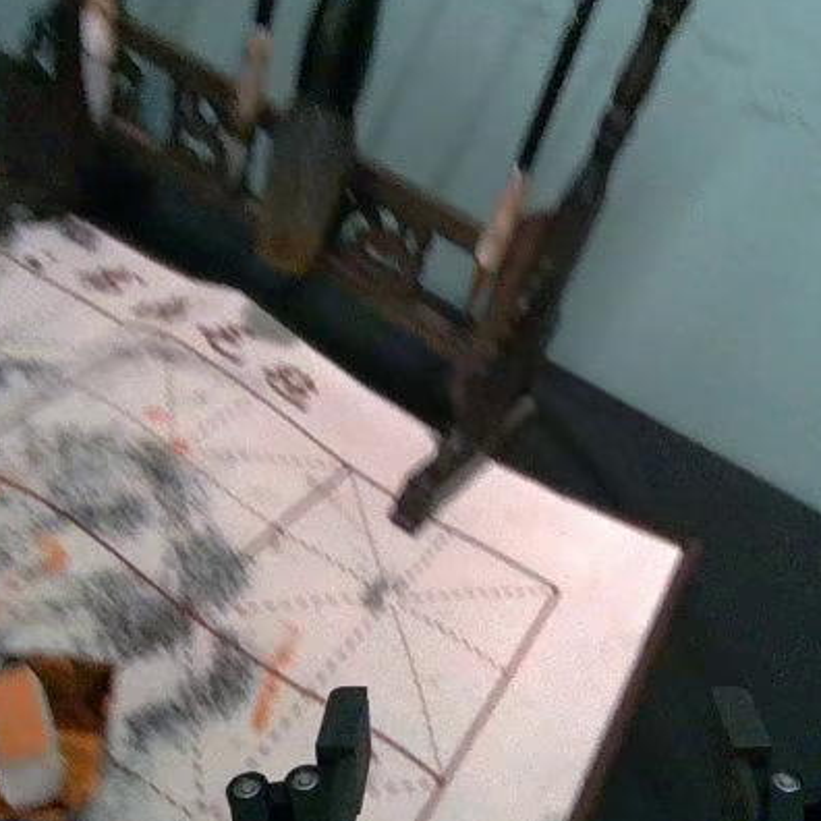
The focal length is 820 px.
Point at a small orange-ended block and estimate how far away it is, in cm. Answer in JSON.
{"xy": [23, 755], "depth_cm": 15.9}
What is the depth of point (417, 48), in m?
0.42
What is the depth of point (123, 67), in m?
0.38
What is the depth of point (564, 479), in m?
0.38
